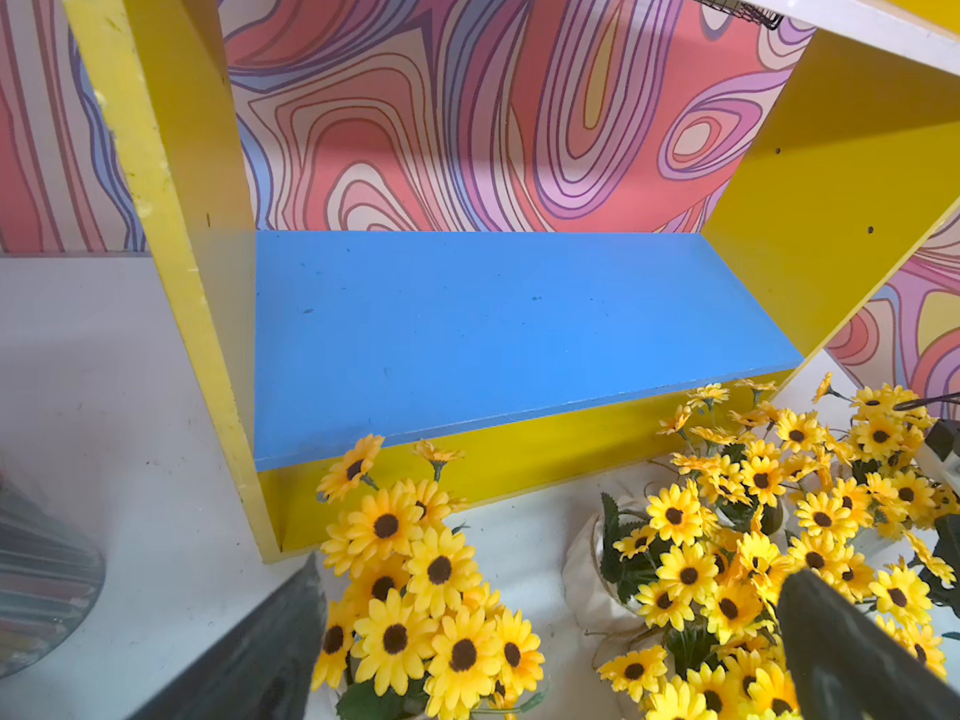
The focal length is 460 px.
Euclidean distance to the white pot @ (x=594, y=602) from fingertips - 30.9 cm.
